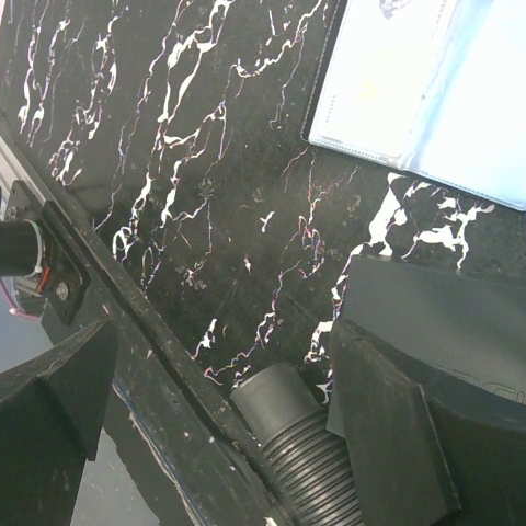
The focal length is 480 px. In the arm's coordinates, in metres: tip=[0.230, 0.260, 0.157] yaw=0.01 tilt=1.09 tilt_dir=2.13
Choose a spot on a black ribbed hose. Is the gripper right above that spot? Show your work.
Black ribbed hose: at (284, 415)
Going straight down, the gripper lands at: (390, 303)
Error right in the image ≈ -0.061 m
Error up in the image ≈ -0.067 m
Image right, in the arm's axes = (cos(yaw), sin(yaw)) = (cos(0.01), sin(0.01)) = (1.000, 0.010)
Image up, in the arm's axes = (-sin(yaw), cos(yaw)) = (-0.010, 1.000)
Move = error right · image right + error up · image up = -0.061 · (1.000, 0.010) + (-0.067) · (-0.010, 1.000) = (-0.060, -0.068) m
Target = tip + move = (0.230, 0.260) + (-0.060, -0.068) = (0.170, 0.192) m
Length of the move = √((-0.060)² + (-0.068)²) = 0.091 m
Lined up (within 0.02 m)? 0.091 ≥ 0.02, so no
